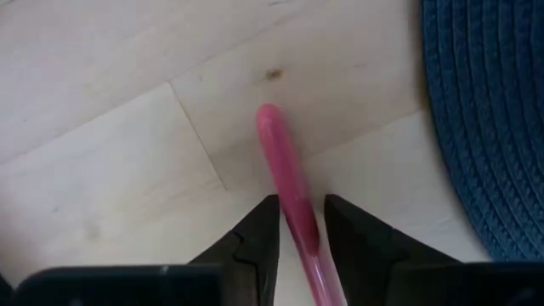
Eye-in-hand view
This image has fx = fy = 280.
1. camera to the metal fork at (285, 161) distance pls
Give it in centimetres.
About 9.6 centimetres
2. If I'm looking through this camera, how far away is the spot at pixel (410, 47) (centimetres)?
About 8.6 centimetres
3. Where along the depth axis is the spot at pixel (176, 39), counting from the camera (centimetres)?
About 8.8 centimetres
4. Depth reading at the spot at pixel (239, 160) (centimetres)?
About 10.1 centimetres
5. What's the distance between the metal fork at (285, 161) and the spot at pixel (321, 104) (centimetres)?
About 2.3 centimetres
